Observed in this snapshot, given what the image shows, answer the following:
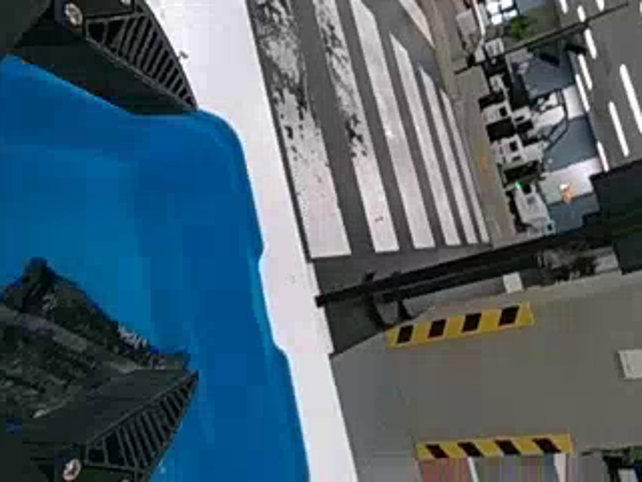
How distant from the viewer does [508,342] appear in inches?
80.60

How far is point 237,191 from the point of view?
376 millimetres

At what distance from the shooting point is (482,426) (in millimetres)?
2119

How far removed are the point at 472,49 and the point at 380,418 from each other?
21.462 feet

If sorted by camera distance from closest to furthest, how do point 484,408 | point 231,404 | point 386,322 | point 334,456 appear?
1. point 231,404
2. point 334,456
3. point 484,408
4. point 386,322

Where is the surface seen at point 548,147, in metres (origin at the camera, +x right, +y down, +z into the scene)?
(3.811, -1.565, 6.972)

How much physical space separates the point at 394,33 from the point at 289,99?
278.4cm

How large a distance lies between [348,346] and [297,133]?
1076 mm

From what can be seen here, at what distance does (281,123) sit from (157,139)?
1821 millimetres

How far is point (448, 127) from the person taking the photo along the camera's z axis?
5.494m

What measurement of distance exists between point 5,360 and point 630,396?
2250 mm

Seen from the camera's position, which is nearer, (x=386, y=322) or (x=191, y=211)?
(x=191, y=211)

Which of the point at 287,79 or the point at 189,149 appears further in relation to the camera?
the point at 287,79

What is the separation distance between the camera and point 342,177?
249.4 cm

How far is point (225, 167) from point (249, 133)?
167 mm

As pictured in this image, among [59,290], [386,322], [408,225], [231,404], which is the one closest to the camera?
[59,290]

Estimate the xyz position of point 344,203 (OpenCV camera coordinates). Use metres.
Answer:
(0.132, -0.206, 2.418)

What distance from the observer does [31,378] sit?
24.0 cm

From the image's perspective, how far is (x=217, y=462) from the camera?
0.360 metres

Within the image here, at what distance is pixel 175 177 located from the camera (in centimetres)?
38.3

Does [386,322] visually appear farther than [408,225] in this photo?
No

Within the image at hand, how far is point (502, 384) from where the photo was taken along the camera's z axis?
81.29 inches

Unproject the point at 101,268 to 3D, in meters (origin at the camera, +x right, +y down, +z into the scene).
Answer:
(-0.162, 0.020, 0.336)
